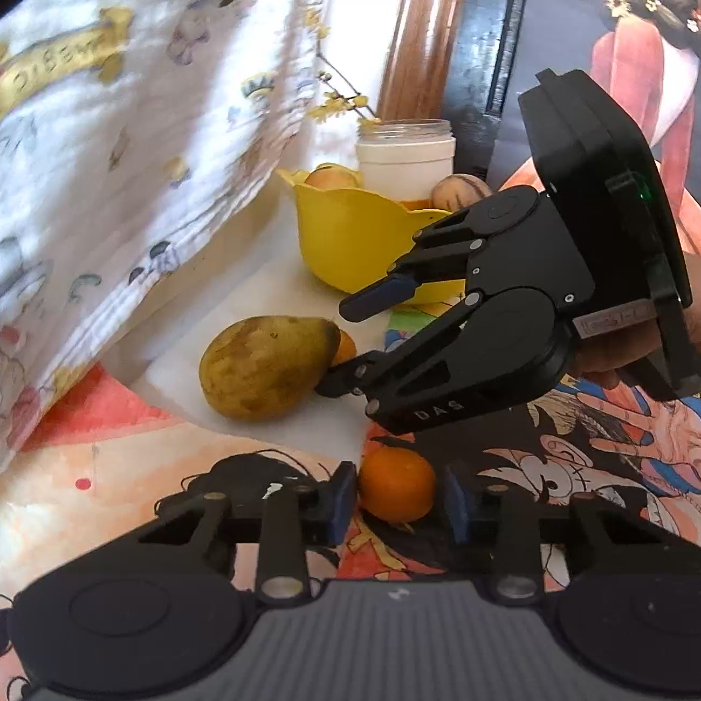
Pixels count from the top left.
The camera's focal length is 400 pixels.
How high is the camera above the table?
143 mm

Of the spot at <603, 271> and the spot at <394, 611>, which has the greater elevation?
The spot at <603, 271>

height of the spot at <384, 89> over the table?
193 mm

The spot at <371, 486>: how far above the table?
17 mm

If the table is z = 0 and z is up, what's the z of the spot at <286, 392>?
23 mm

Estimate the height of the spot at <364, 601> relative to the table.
81 mm

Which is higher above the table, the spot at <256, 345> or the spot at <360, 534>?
The spot at <256, 345>

